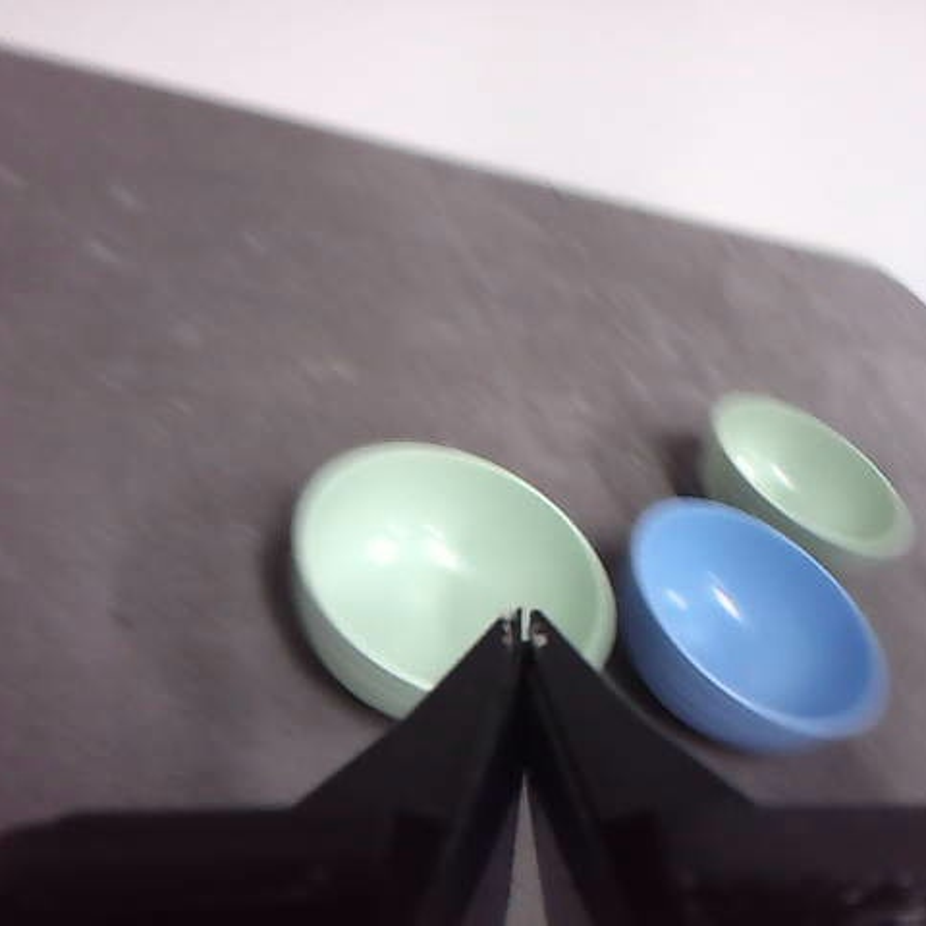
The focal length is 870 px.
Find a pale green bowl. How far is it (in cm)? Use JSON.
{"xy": [423, 541], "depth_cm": 41.7}
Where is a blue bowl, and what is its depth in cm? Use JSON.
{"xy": [745, 637], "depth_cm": 47.5}
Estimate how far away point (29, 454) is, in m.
0.379
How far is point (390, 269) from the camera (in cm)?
63.0
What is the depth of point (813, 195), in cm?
104.1
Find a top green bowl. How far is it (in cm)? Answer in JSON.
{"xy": [774, 462], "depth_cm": 61.7}
